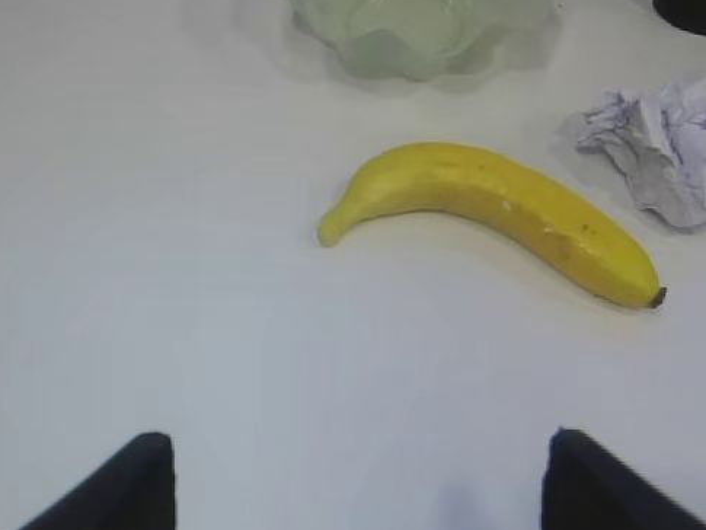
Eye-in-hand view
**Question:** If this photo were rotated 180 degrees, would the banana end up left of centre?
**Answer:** yes

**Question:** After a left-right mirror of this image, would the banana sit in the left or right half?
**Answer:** left

